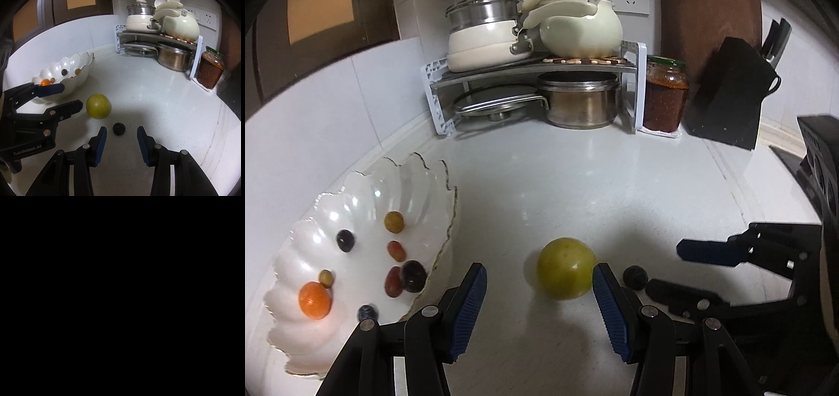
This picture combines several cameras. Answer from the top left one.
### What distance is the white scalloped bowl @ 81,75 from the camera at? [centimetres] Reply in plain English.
The white scalloped bowl @ 81,75 is at a depth of 21 cm.

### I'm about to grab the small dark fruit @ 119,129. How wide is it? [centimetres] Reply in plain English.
To grasp the small dark fruit @ 119,129, the gripper must open about 2 cm.

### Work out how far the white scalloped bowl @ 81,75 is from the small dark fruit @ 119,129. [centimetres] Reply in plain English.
Going straight from the white scalloped bowl @ 81,75 to the small dark fruit @ 119,129 covers 16 cm.

